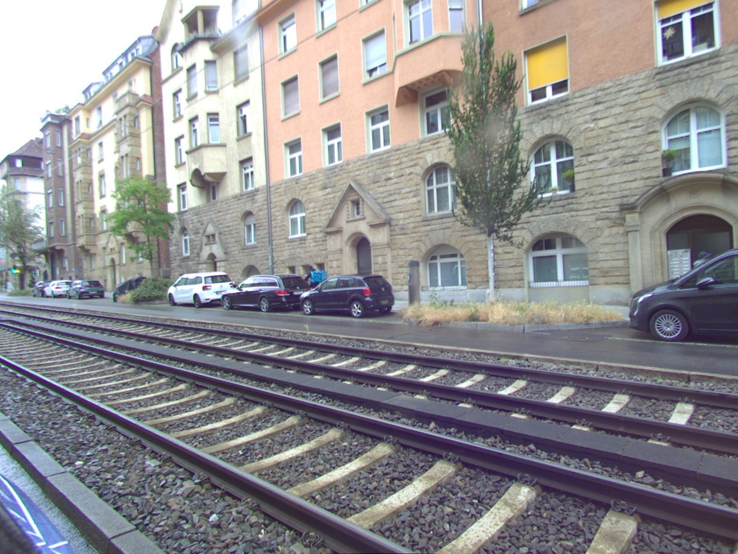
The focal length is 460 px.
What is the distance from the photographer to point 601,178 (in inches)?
565

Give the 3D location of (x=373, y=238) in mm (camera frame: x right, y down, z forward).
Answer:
(243, -1680, 20796)

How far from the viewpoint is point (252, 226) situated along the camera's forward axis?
2819 cm

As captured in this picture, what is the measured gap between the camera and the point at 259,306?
747 inches

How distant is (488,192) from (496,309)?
309cm

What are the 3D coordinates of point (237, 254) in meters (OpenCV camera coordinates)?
(-8.10, -1.37, 28.85)

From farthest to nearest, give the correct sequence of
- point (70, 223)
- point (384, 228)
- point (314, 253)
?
point (70, 223)
point (314, 253)
point (384, 228)

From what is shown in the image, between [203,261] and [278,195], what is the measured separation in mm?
8792

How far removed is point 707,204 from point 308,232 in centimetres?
1708

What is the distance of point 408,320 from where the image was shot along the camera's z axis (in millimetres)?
14022

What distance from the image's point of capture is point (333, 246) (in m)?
22.6

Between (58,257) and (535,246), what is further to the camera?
(58,257)

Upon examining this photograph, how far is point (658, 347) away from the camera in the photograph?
30.0ft

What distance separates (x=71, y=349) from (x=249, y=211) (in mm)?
17867

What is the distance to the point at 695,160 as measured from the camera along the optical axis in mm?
12891

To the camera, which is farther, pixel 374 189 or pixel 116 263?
pixel 116 263

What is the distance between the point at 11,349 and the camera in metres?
11.6

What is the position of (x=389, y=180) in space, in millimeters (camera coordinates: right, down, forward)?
(939, -4150, 20349)

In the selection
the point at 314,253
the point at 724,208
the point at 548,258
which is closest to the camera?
the point at 724,208

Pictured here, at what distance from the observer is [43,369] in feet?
28.7

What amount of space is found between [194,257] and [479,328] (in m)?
25.6

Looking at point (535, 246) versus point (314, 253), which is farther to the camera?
point (314, 253)

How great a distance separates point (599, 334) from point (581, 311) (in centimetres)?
121
